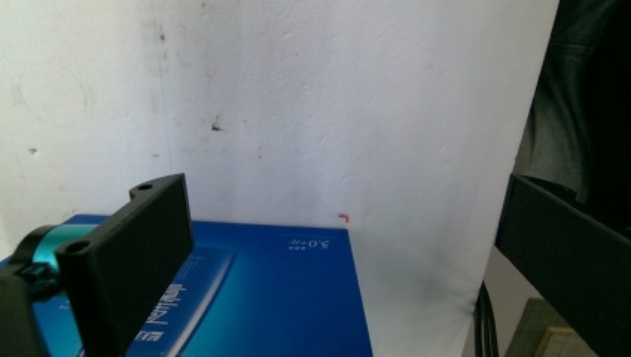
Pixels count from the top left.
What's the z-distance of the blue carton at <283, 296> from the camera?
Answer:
about 20.8cm
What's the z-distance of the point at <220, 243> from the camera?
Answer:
about 26.1cm
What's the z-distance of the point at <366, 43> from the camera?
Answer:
about 24.5cm
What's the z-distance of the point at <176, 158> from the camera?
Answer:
about 27.3cm
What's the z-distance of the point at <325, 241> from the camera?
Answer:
about 27.6cm
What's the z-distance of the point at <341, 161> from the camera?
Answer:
about 27.7cm
